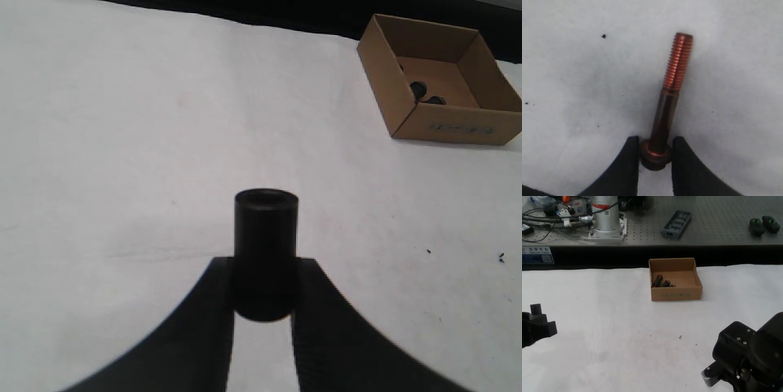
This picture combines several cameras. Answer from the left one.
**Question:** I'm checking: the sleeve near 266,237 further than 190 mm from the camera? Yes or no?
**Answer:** No

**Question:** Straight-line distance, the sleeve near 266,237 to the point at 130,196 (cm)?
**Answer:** That's roughly 22.4 cm.

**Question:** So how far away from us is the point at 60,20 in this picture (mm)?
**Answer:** 396 mm, roughly.

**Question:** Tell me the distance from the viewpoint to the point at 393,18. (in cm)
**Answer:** 47.3 cm from the camera.

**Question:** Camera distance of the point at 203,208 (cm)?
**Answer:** Around 31.8 cm.

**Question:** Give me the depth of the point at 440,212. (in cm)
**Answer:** It's about 38.0 cm away.

